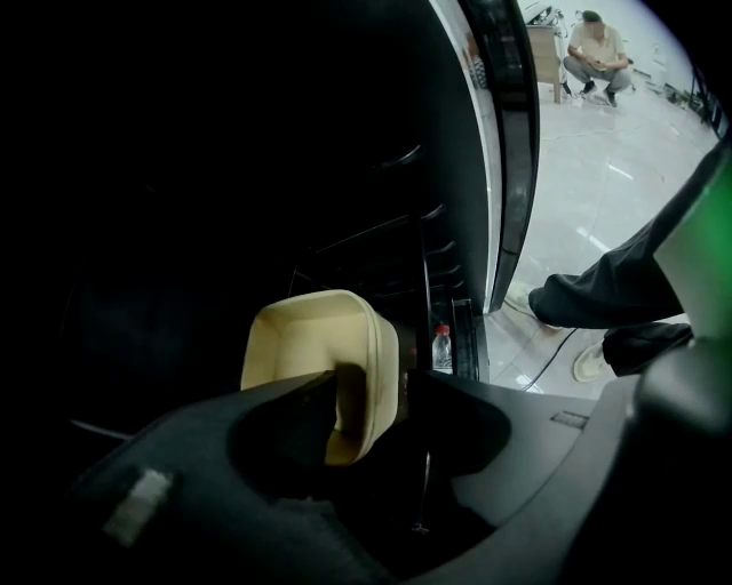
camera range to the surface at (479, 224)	18 cm
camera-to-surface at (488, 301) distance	45 cm
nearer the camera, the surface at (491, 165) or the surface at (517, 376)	The surface at (491, 165)
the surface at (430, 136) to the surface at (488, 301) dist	50 cm
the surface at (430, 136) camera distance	10 cm
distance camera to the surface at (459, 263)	26 cm
